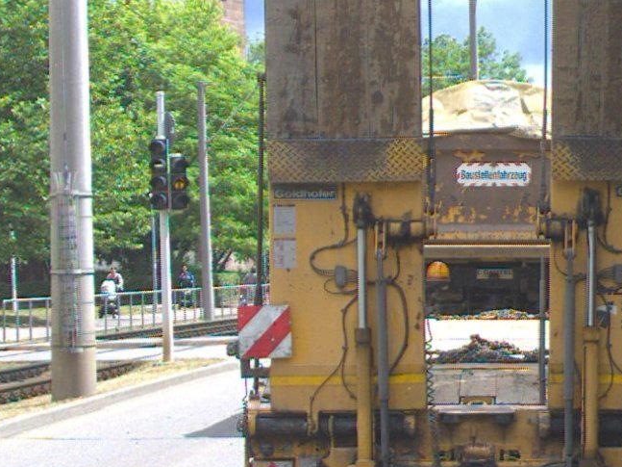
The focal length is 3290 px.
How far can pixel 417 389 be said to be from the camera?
1736 cm

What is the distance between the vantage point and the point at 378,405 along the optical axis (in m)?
17.4

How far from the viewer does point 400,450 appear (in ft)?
57.1

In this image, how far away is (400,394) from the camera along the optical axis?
17.4 m

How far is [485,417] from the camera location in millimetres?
17629

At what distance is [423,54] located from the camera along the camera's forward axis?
1717cm

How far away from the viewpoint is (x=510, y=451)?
17598 mm

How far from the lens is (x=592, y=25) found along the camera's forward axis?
1723 centimetres

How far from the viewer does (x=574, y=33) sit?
17.2m
